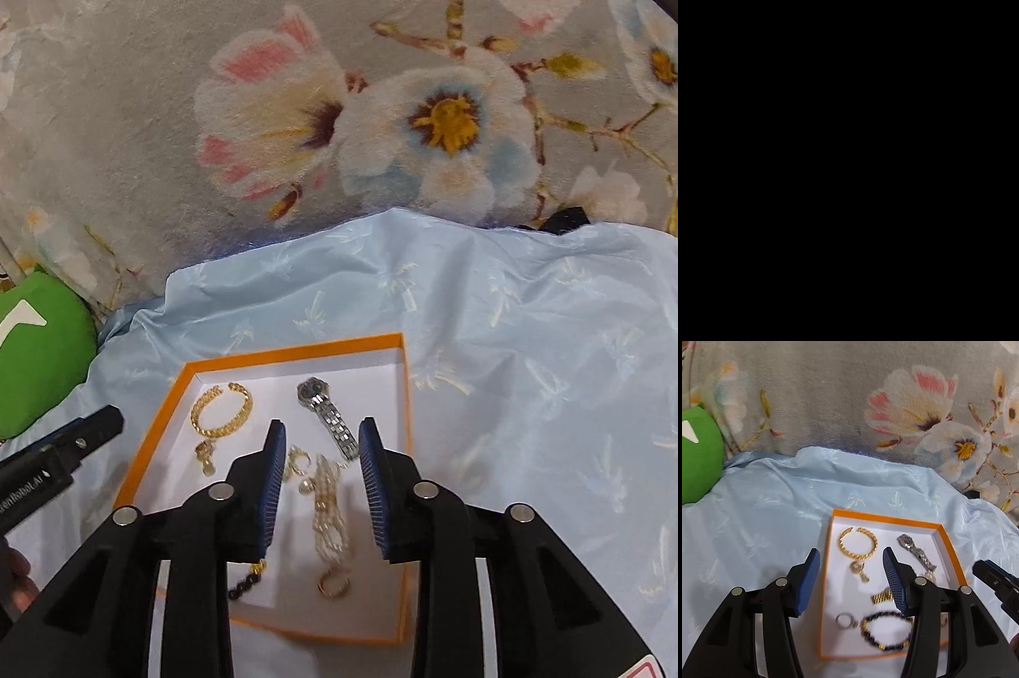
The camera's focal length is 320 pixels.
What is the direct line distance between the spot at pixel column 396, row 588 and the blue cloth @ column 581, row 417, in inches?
6 in

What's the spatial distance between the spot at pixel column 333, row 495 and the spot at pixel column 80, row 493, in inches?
10 in

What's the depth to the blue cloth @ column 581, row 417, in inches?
7 in

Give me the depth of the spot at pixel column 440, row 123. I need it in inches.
10 in

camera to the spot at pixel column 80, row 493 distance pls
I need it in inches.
9 in

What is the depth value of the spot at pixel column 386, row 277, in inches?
12 in

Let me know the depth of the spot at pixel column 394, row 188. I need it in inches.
12 in

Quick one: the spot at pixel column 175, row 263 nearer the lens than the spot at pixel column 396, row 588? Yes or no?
no

